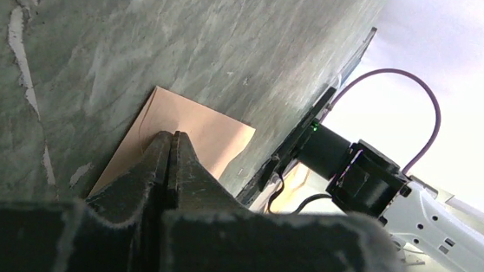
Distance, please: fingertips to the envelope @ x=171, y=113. Distance is 1.1 cm.
